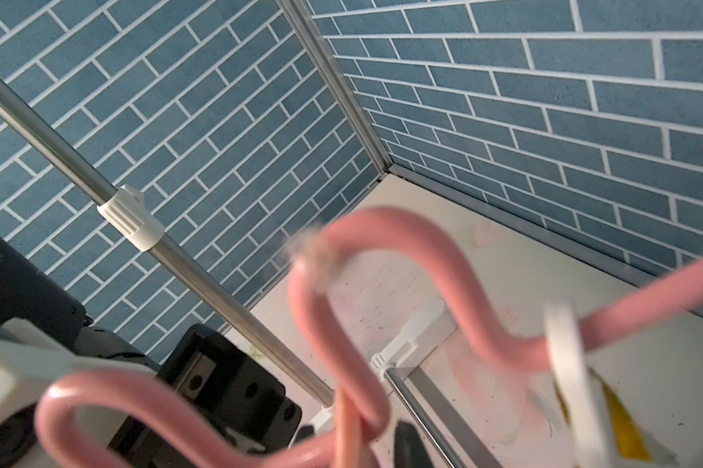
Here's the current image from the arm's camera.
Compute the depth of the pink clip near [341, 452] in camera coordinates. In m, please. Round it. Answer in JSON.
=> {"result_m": 0.07}
